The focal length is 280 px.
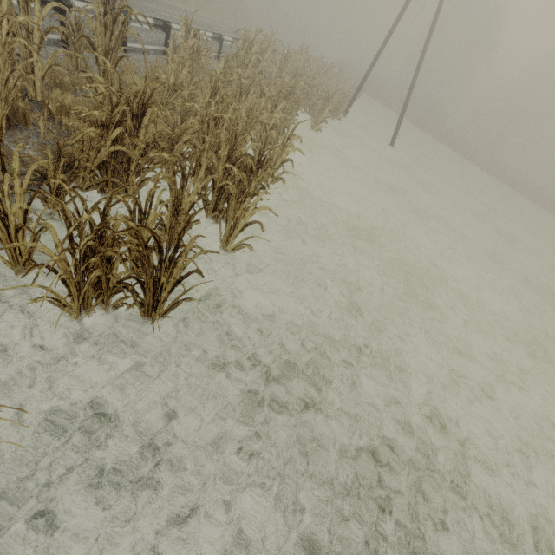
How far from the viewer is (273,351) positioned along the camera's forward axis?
403 cm

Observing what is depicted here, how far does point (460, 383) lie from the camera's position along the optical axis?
5422mm

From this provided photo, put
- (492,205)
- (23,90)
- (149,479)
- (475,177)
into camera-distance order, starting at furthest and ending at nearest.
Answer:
(475,177) → (492,205) → (23,90) → (149,479)

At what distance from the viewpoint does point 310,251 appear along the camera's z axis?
6285mm

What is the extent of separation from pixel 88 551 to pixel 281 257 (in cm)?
460

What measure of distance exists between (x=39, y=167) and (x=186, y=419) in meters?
4.10

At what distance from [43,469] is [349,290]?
17.0 ft

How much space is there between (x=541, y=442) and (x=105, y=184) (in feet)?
29.0

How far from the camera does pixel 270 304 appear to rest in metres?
4.62

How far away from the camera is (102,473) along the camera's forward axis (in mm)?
2412

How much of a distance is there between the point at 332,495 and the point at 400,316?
3954 millimetres

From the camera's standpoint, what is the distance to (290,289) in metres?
5.11

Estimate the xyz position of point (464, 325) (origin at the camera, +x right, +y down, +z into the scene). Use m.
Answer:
(4.76, 1.22, 7.06)

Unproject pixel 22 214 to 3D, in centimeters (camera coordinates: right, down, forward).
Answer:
(-252, -62, 274)

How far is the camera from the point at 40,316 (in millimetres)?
3029

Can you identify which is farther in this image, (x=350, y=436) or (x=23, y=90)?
(x=23, y=90)

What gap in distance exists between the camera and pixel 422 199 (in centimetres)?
1406

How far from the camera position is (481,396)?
543 centimetres

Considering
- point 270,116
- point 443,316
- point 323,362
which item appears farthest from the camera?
point 270,116

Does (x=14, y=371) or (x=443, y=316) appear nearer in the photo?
(x=14, y=371)

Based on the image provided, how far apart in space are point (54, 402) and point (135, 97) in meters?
3.88

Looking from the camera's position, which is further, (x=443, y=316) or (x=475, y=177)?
(x=475, y=177)
